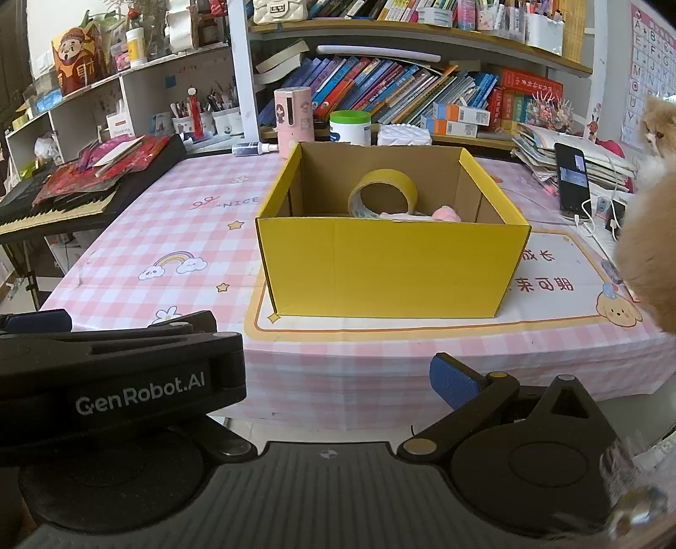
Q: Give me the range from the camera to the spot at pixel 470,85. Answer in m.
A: 0.660
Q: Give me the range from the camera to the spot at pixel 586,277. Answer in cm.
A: 35.3
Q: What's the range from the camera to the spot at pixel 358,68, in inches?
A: 26.5
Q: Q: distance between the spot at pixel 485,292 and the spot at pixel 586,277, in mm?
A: 240
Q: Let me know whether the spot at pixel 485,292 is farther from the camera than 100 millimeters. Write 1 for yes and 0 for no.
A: 1
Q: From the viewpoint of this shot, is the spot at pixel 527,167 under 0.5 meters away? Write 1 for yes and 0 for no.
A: 0
